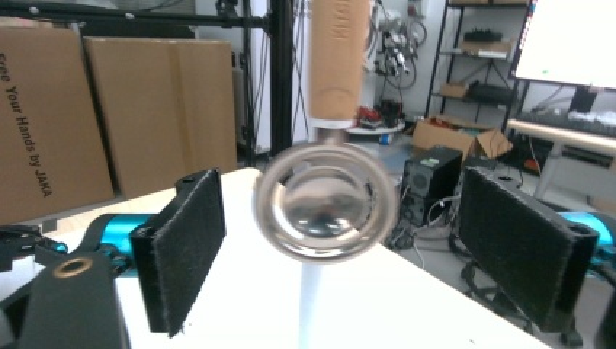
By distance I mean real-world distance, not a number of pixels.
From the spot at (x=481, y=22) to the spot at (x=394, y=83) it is 95cm.
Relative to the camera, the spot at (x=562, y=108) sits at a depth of 148cm.
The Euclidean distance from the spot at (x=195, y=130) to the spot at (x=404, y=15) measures 232cm.
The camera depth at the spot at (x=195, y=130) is 195cm.
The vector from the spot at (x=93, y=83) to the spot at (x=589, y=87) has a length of 230cm.
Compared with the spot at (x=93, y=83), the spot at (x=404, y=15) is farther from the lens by 137cm.
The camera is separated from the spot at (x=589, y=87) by 128cm.
